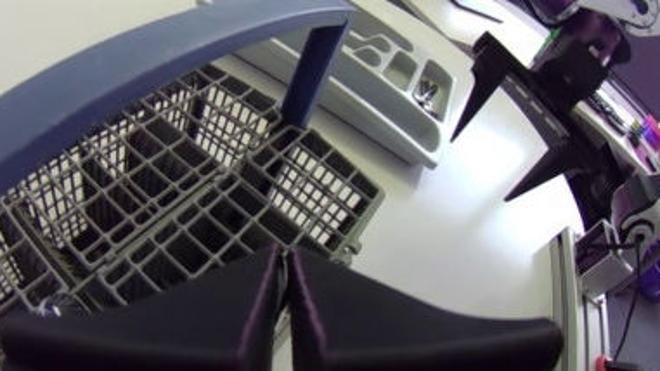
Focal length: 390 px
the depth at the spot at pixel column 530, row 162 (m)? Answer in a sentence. The spot at pixel column 530, row 162 is at a depth of 0.654 m.
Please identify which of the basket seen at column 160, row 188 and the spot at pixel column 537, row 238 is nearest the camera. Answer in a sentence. Measured from the camera, the closer of the basket seen at column 160, row 188 and the spot at pixel column 537, row 238 is the basket seen at column 160, row 188.
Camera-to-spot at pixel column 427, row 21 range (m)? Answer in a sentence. The camera is separated from the spot at pixel column 427, row 21 by 0.966 m.
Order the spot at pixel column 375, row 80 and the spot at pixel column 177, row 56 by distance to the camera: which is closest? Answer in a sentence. Looking at the spot at pixel column 375, row 80 and the spot at pixel column 177, row 56, the camera sits closer to the spot at pixel column 177, row 56.
